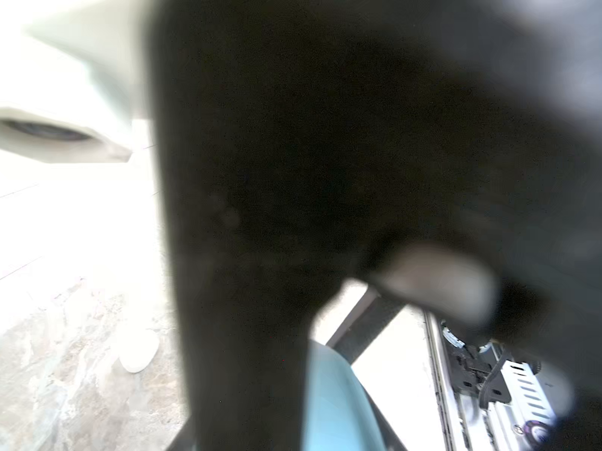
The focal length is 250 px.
(1) In three-dimensional space, how far apart are point x=81, y=434 and point x=557, y=416? Tell me briefly.
Solution: distance from point x=81, y=434 to point x=557, y=416 is roughly 62 cm
(2) Tell me the distance from the camera to point x=107, y=335. Tell me briefly.
Solution: The distance from the camera to point x=107, y=335 is 41 cm.
(3) Depth reading at point x=126, y=268? Tell me briefly.
Solution: From the lens, point x=126, y=268 is about 56 cm away.
